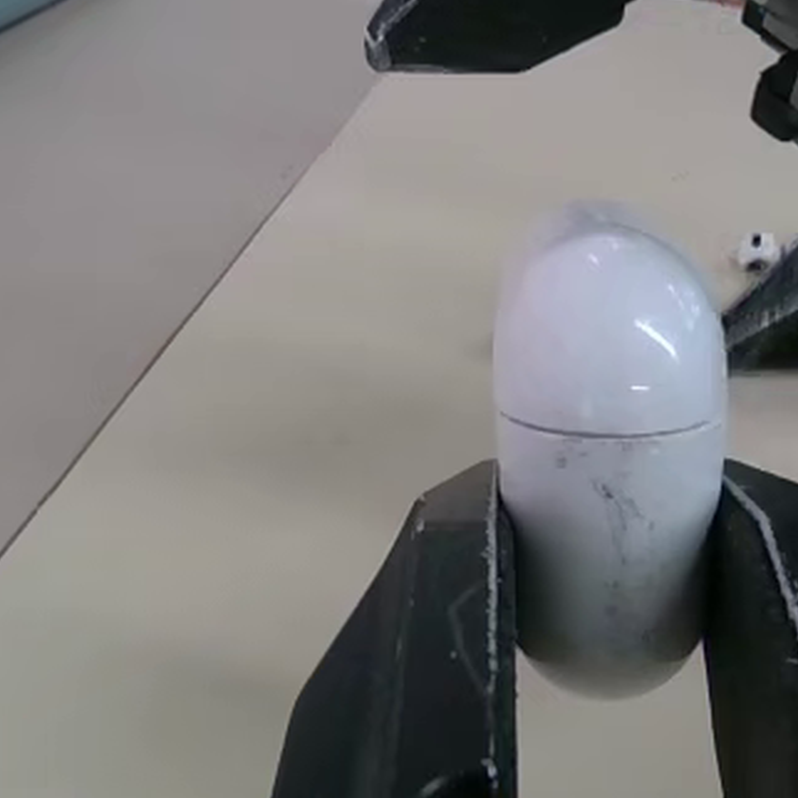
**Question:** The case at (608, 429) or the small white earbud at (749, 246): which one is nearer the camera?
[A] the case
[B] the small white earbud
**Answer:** [A] the case

